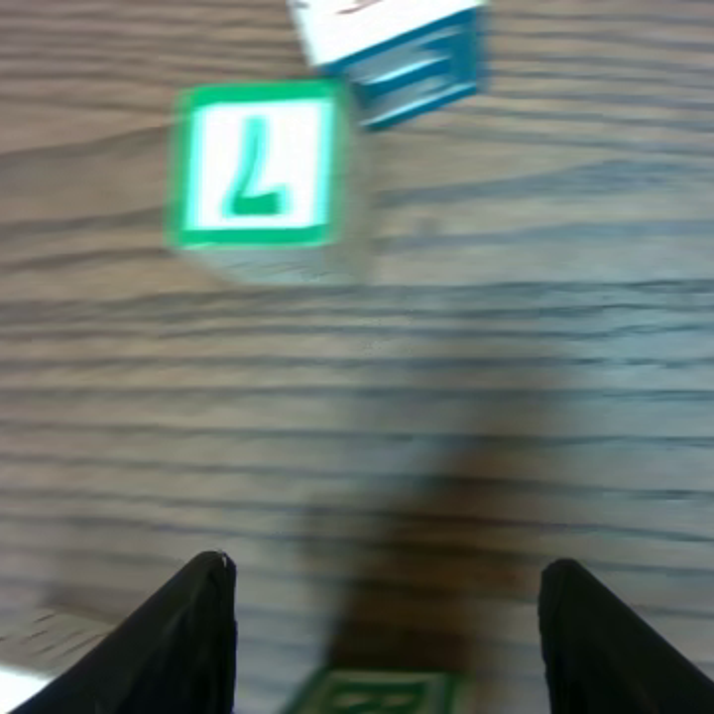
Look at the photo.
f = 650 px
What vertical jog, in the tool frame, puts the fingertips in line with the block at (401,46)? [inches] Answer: up: 2.9 inches
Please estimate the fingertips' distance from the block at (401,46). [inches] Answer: 3.6 inches
